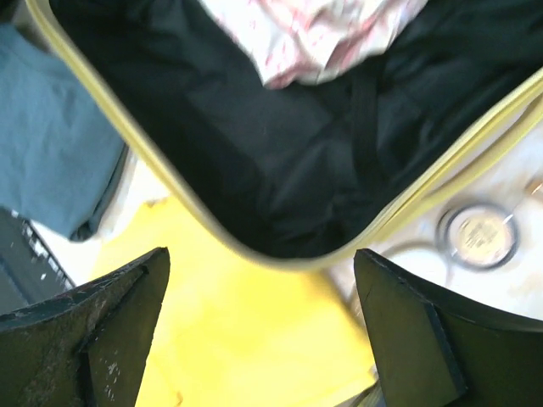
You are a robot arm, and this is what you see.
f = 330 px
The yellow cloth near x=247, y=340 lies roughly 0.225 meters from the fingertips.
The lateral move that lines the hand up with the floral cloth near x=314, y=35 is 0.045 meters right.
The forward offset of the floral cloth near x=314, y=35 from the gripper's fingertips along the approach axis is 0.241 meters.
